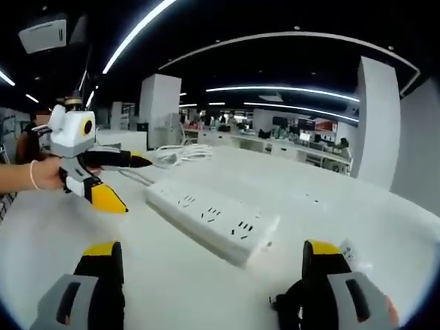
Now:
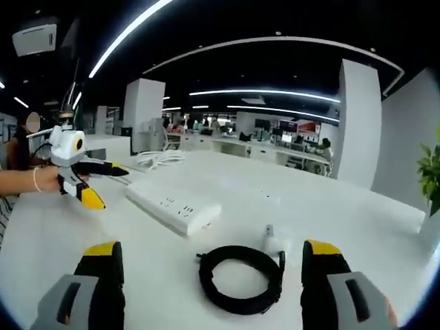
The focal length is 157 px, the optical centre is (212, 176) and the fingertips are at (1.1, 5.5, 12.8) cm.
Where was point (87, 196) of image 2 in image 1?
[100, 196]
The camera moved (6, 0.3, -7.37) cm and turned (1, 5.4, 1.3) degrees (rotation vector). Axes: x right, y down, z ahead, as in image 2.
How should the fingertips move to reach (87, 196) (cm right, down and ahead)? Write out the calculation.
In image 1: (100, 196)
Lens distortion: too large to triangulate
Depth ≈ 20.4 cm
Right of the camera ≈ -21.2 cm
Down from the camera ≈ 3.5 cm
From the fingertips = (right, down, depth) − fingertips = (-21.2, 3.5, 20.4) − (1.1, 5.5, 12.8) = (-22.3, -2.0, 7.6) cm
Would the fingertips close on that exact spot? no
